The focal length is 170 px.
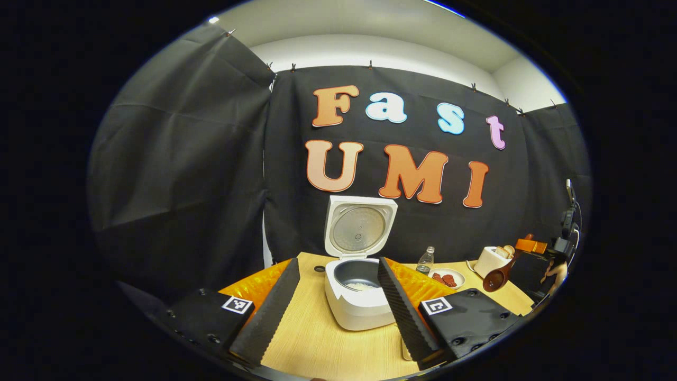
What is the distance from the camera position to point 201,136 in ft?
1.604

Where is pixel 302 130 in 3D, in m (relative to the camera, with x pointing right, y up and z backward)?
(-0.215, 0.412, -0.926)

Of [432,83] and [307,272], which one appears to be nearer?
[307,272]

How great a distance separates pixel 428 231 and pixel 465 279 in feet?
1.300

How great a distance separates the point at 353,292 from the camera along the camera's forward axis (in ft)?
1.101

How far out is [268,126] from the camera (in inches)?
36.86

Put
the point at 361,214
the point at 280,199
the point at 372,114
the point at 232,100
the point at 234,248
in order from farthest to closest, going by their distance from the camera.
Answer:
the point at 280,199 → the point at 372,114 → the point at 234,248 → the point at 232,100 → the point at 361,214

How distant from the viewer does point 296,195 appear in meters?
1.018

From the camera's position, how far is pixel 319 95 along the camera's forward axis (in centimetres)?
88.3

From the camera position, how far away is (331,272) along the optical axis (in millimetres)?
493

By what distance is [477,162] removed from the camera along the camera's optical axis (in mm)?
755

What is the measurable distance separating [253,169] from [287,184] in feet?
0.787

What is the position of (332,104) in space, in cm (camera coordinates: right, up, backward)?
(-3.3, 58.8, -87.7)

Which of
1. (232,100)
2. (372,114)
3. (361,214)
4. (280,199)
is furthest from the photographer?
(280,199)

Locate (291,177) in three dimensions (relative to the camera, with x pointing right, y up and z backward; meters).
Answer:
(-0.285, 0.102, -0.998)

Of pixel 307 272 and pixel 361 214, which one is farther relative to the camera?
pixel 307 272

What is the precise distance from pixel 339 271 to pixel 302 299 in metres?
0.191

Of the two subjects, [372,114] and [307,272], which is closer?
[307,272]

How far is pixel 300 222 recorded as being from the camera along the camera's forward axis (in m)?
1.042

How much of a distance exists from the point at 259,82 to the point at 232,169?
2.114ft

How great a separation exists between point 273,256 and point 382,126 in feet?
3.922

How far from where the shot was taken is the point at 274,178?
3.255 ft

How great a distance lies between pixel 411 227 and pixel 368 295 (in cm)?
64.0
